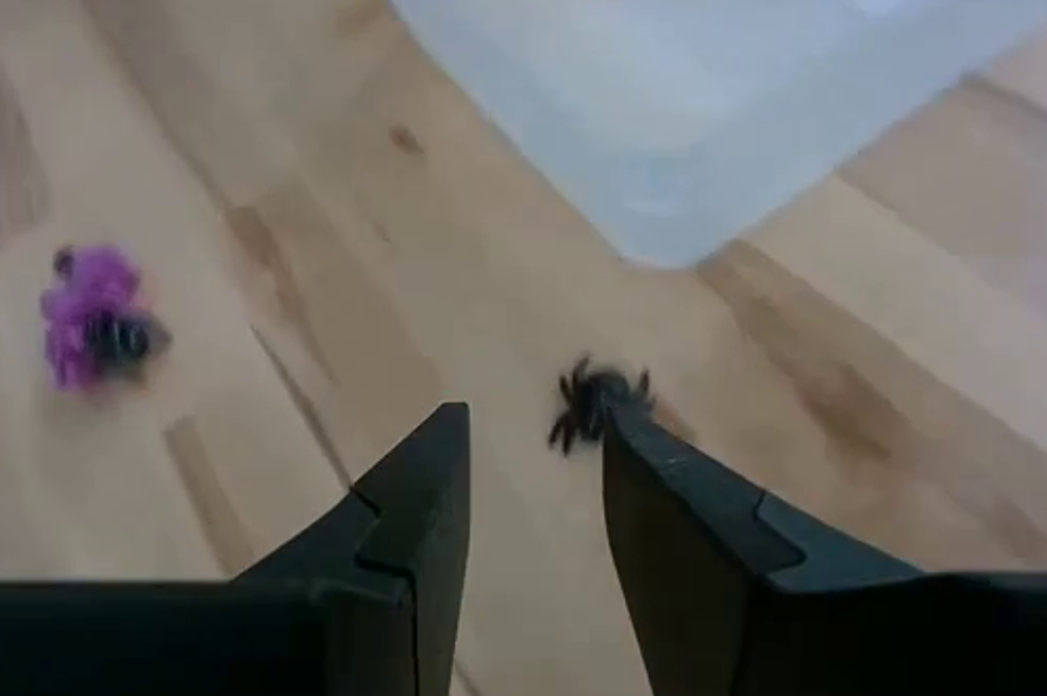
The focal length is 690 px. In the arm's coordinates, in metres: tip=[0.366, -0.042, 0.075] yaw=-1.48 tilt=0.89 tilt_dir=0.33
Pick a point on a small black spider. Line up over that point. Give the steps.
Small black spider: at (594, 390)
Spot straight below the gripper: (608, 545)
Gap right in the picture ≈ 0.000 m
Gap up in the picture ≈ 0.041 m
Picture right, in the arm's axes = (cos(yaw), sin(yaw)) = (cos(-1.48), sin(-1.48)) = (0.091, -0.996)
Picture up, in the arm's axes = (-sin(yaw), cos(yaw)) = (0.996, 0.091)
Move = gap right × picture right + gap up × picture up = 0.000 × (0.091, -0.996) + 0.041 × (0.996, 0.091) = (0.041, 0.004) m
New position = tip + move = (0.366, -0.042) + (0.041, 0.004) = (0.407, -0.038) m
Distance to move = √(0.041² + 0.004²) = 0.041 m
Lined up before the move (within 0.02 m)? 0.041 ≥ 0.02, so no
